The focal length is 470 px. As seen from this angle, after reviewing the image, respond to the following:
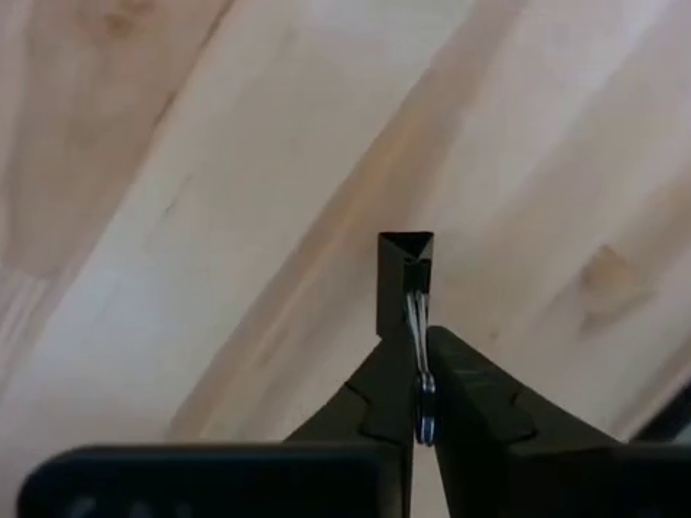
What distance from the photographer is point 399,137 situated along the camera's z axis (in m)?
0.130

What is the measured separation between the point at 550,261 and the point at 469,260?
0.033 metres

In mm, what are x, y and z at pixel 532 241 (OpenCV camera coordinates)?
(63, -6, 155)

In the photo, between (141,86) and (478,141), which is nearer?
(141,86)

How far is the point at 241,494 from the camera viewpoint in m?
0.036

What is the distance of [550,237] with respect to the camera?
15.7 centimetres

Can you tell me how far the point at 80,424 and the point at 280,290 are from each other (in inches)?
2.85

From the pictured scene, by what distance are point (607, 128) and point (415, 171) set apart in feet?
0.215

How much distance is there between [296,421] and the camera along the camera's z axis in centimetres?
16.5

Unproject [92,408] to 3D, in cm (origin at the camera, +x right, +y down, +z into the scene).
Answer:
(-7.5, 4.4, 14.3)

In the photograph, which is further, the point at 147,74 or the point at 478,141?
the point at 478,141

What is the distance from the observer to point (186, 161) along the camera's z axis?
12.0cm

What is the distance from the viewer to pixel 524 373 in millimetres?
182

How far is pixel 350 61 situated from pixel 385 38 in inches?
0.42

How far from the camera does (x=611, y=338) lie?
0.186m

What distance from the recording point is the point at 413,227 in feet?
0.468

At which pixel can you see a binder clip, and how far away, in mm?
(405, 274), 116 mm

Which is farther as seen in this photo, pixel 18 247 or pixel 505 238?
pixel 505 238
